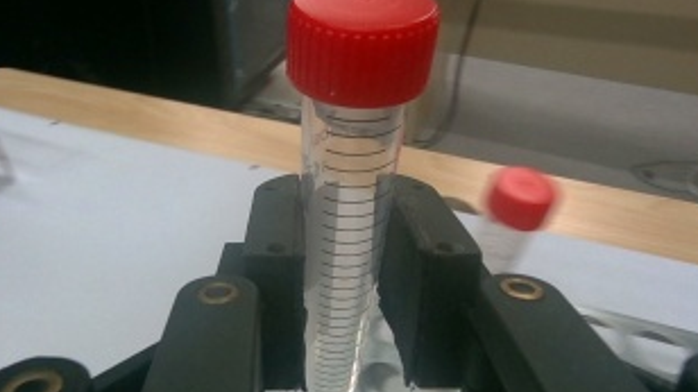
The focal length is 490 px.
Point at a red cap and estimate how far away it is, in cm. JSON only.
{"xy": [363, 19], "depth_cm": 5.5}
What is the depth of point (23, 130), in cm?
43.4
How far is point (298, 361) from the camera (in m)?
0.080
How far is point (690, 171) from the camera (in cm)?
153.4
